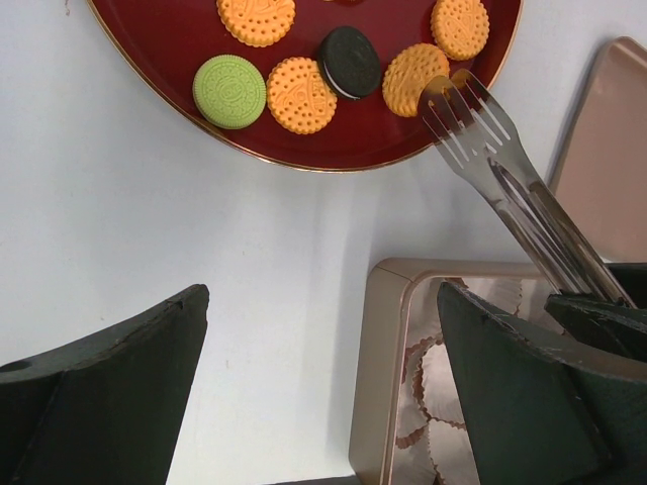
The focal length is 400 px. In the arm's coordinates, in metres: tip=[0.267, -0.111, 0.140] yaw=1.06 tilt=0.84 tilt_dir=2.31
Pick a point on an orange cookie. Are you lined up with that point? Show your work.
Orange cookie: pixel (301, 101)
Going straight down, the gripper lands at: (261, 254)
Offset right in the image ≈ 0.025 m
Offset up in the image ≈ 0.100 m
Image right, in the arm's axes = (cos(yaw), sin(yaw)) = (cos(1.06), sin(1.06)) = (0.489, 0.872)
Image up, in the arm's axes = (-sin(yaw), cos(yaw)) = (-0.872, 0.489)
Move = offset right * image right + offset up * image up = 0.025 * (0.489, 0.872) + 0.100 * (-0.872, 0.489) = (-0.075, 0.071) m
Goal = tip + move = (0.267, -0.111) + (-0.075, 0.071) = (0.192, -0.040) m
Distance to move = sqrt((-0.075)^2 + 0.071^2) = 0.103 m
Lined up (within 0.02 m)? 0.103 >= 0.02, so no
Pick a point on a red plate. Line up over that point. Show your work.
Red plate: pixel (165, 37)
Going straight down, the gripper lands at: (261, 254)
Offset right in the image ≈ -0.056 m
Offset up in the image ≈ 0.133 m
Image right, in the arm's axes = (cos(yaw), sin(yaw)) = (cos(1.06), sin(1.06)) = (0.489, 0.872)
Image up, in the arm's axes = (-sin(yaw), cos(yaw)) = (-0.872, 0.489)
Move = offset right * image right + offset up * image up = -0.056 * (0.489, 0.872) + 0.133 * (-0.872, 0.489) = (-0.143, 0.016) m
Goal = tip + move = (0.267, -0.111) + (-0.143, 0.016) = (0.124, -0.095) m
Distance to move = sqrt((-0.143)^2 + 0.016^2) = 0.144 m
Lined up already (within 0.02 m)? 0.144 >= 0.02, so no
